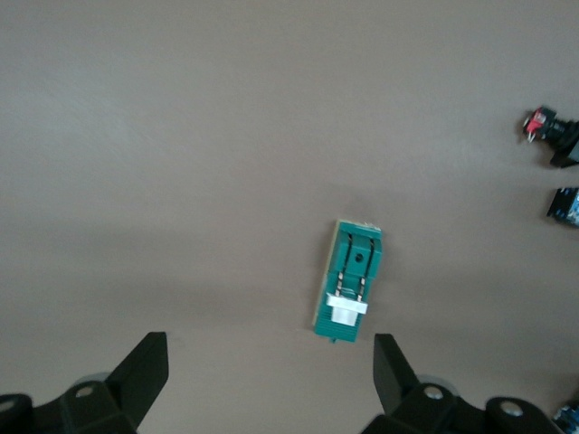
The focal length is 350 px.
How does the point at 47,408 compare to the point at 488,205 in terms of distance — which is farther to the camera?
the point at 488,205

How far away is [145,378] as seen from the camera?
13.0cm

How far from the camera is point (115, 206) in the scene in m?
0.376

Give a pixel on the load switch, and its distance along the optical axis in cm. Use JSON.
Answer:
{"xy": [351, 290], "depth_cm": 34.8}

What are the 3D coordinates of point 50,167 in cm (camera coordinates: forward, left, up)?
(37.3, 26.0, 5.7)

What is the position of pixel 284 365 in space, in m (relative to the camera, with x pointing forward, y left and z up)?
(0.389, 0.009, -0.161)

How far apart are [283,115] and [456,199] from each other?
8.11 inches

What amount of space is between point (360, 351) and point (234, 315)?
0.476 ft

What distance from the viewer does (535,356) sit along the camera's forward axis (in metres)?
0.388

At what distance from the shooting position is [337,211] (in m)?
0.377

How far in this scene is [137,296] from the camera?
38.3 centimetres

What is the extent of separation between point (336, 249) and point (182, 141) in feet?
0.647

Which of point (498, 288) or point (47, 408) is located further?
point (498, 288)

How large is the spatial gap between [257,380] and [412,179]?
27.9 centimetres

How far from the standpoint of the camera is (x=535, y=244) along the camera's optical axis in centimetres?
37.9

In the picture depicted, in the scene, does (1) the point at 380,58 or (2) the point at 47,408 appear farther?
(1) the point at 380,58

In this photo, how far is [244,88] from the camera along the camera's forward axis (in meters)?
0.368

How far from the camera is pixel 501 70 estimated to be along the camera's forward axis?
366 millimetres
